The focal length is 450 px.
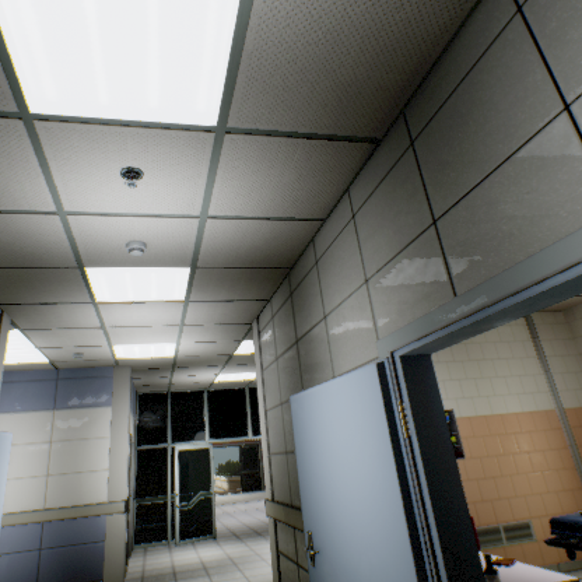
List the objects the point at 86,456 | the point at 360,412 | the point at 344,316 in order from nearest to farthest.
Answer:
1. the point at 360,412
2. the point at 344,316
3. the point at 86,456

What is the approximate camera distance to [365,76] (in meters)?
2.18

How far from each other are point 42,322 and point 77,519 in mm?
3730

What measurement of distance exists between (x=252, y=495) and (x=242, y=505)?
12.9 feet

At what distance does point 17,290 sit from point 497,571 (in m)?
4.40

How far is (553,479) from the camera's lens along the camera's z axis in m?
6.54

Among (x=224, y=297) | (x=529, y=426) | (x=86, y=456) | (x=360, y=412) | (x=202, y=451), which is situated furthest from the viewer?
(x=202, y=451)

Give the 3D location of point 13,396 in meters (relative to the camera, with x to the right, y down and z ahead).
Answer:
(-4.71, 1.75, 7.44)

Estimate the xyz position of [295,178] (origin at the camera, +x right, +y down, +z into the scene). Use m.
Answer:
(0.03, -0.77, 2.97)

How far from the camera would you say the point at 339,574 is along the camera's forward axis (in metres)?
3.11

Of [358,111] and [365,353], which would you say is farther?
[365,353]

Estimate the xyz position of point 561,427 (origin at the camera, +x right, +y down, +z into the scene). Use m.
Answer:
(3.78, 1.87, 6.85)

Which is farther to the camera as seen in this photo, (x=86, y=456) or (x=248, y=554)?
(x=248, y=554)

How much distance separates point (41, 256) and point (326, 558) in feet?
10.4

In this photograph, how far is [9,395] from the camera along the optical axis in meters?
7.43

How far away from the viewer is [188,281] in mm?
4581

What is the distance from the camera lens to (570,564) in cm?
618

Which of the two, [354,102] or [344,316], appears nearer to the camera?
[354,102]

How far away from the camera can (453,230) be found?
2.13m

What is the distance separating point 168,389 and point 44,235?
8643 mm

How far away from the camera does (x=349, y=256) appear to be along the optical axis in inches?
128

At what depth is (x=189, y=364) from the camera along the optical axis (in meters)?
8.58

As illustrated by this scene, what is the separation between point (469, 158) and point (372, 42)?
0.69 meters
